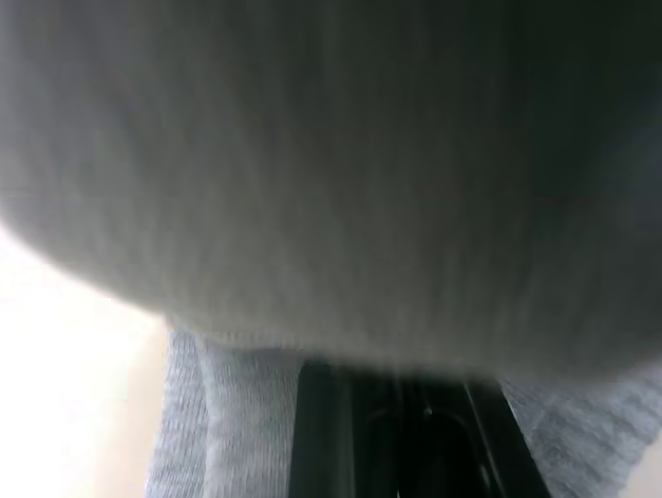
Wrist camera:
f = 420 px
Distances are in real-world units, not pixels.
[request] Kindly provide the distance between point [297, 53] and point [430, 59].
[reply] ~16 millimeters
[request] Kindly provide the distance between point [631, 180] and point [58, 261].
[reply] ~99 millimeters
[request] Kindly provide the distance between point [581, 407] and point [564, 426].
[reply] ~5 millimeters
